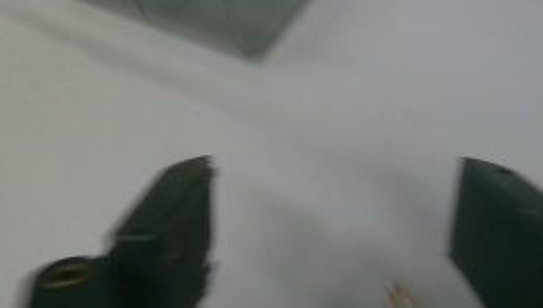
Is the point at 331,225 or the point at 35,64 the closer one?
the point at 331,225

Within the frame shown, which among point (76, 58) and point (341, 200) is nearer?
point (341, 200)

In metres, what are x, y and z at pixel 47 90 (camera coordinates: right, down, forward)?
(-0.107, -0.030, 0.218)

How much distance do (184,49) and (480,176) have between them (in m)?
0.162

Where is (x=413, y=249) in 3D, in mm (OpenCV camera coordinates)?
(46, 31, 141)

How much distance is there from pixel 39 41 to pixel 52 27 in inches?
0.43

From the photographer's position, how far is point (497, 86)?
0.549 feet

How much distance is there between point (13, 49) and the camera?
0.240m

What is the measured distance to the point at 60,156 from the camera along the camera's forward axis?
0.193m

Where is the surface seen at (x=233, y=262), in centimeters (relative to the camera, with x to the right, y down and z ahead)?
(-1.3, 3.7, 15.2)

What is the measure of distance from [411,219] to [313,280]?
0.127 ft

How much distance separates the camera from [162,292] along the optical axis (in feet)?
0.226

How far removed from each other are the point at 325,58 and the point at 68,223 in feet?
0.408

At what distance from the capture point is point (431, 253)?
0.139 metres

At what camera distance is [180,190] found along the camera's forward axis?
8.2 cm

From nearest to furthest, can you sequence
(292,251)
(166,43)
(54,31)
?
(292,251) → (166,43) → (54,31)

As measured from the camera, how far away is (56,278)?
2.56 inches

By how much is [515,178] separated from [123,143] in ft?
0.501

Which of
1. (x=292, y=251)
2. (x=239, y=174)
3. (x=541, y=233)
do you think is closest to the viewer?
(x=541, y=233)

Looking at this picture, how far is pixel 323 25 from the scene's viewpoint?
0.204 meters

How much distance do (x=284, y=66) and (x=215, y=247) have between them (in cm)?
8.5

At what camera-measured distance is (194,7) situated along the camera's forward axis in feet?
0.611

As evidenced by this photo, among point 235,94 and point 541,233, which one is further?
point 235,94
